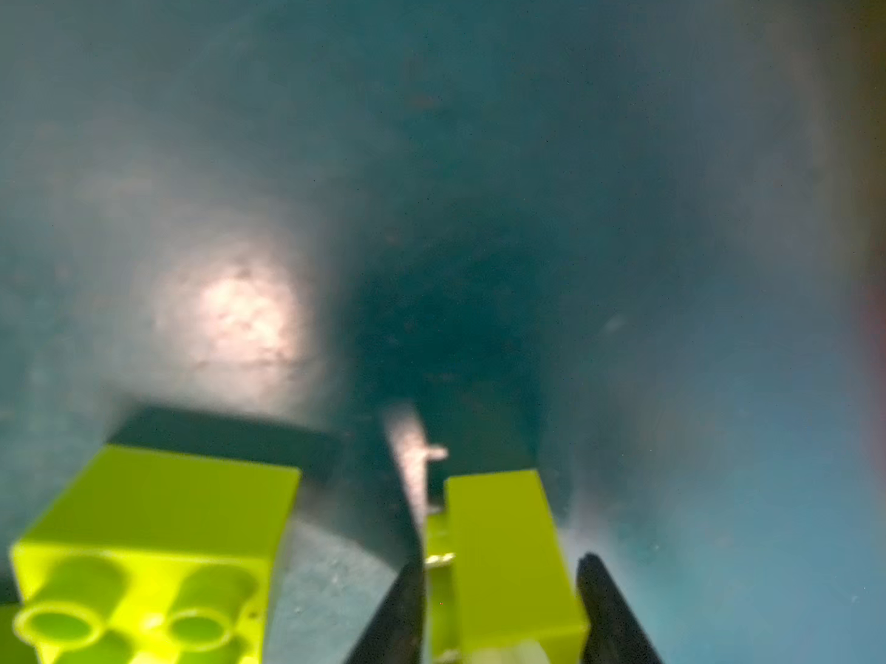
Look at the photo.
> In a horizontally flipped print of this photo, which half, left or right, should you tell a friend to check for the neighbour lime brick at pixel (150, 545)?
right
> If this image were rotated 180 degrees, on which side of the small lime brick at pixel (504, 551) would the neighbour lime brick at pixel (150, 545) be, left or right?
right
